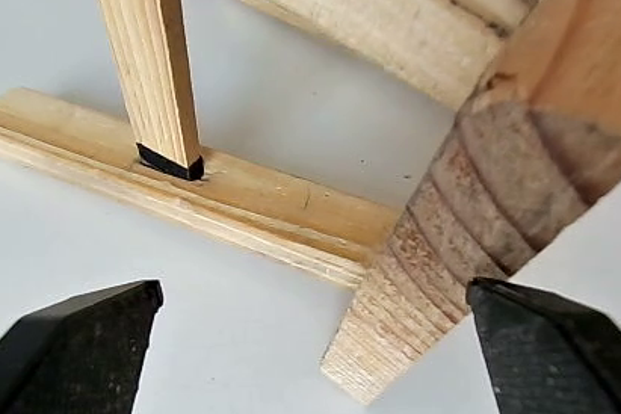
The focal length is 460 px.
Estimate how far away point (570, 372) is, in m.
0.064
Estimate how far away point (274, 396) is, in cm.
18.0
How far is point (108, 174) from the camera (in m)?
0.217
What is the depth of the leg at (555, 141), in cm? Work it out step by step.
Physical size ≈ 2.5 cm
Endpoints: (480, 83), (613, 185)
Size in pixels = √((613 − 480)² + (185 − 83)²) = 168 px
Depth = focal length × physical size ÷ size in pixels = 460 × 2.5 ÷ 168 = 6.8 cm
